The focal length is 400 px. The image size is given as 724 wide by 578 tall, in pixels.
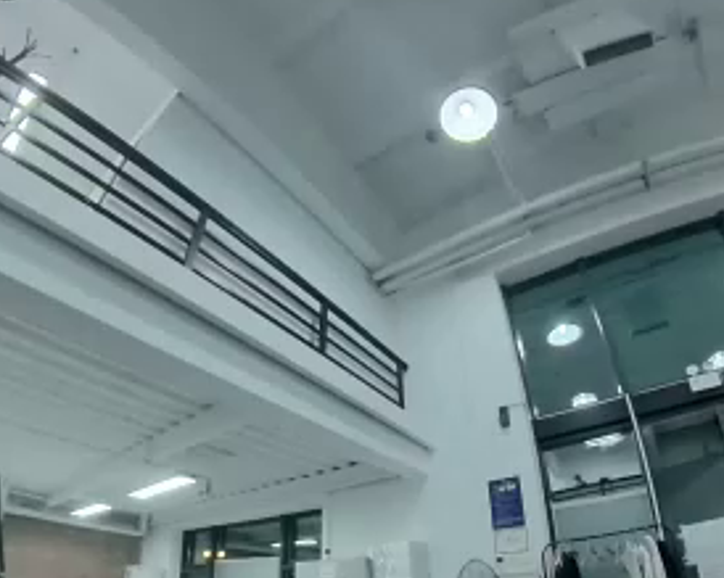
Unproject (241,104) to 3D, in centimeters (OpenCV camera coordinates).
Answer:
(-116.2, -188.1, 407.7)

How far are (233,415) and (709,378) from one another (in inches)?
163.02

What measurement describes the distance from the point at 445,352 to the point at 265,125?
310.0 centimetres

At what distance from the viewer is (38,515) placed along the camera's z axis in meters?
4.942

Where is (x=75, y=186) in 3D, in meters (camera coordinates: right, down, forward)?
(-1.753, -0.753, 2.346)

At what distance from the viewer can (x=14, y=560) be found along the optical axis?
431.3 centimetres

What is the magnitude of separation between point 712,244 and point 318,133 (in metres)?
4.647

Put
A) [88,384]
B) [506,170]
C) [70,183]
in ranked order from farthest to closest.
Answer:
[506,170] → [88,384] → [70,183]

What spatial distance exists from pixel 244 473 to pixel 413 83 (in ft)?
16.251

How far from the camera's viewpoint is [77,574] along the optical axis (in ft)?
16.117

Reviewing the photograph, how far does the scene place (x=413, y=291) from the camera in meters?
5.353

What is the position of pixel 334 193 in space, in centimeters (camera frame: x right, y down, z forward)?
(-33.0, -115.3, 507.2)

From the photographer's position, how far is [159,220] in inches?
102.97

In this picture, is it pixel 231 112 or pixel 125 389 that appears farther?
pixel 231 112

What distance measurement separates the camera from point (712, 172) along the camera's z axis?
3869 millimetres

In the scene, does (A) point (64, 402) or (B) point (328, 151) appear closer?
(A) point (64, 402)

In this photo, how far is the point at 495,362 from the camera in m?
4.091

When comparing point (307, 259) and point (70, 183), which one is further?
point (307, 259)

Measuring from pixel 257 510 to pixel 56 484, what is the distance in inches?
122.79

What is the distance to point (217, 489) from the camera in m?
5.018

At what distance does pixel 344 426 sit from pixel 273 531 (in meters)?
3.132

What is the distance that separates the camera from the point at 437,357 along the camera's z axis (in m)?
4.538

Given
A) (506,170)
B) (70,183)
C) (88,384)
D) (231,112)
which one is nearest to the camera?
(70,183)
